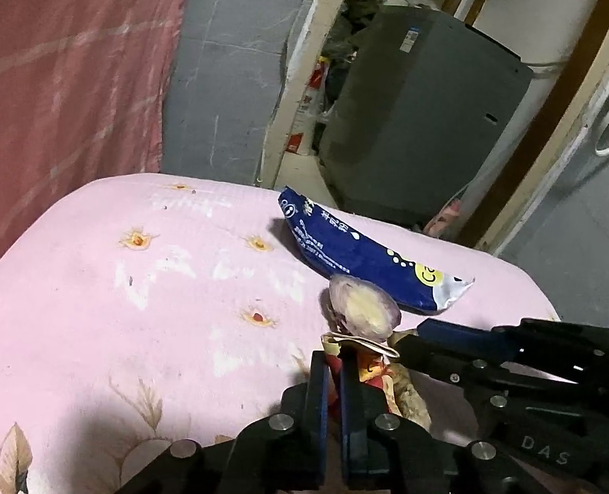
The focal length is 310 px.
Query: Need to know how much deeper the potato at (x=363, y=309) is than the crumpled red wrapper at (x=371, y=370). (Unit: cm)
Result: 3.9
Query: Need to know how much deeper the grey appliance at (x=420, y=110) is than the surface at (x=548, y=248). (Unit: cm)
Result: 16.1
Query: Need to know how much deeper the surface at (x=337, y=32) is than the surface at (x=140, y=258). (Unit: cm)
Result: 110.9
